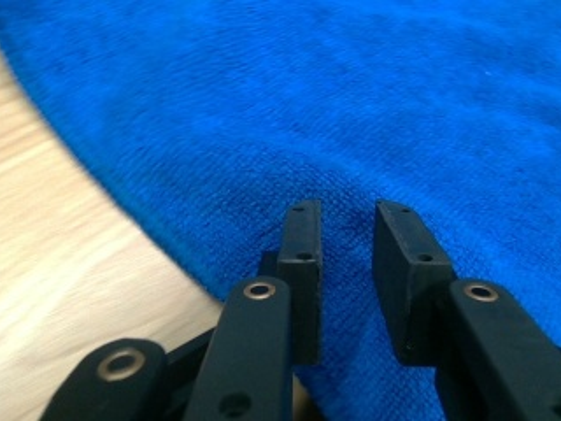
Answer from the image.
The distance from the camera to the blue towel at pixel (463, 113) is 0.167 meters.
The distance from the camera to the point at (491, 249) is 0.131 meters.
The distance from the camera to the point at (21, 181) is 0.139 meters.
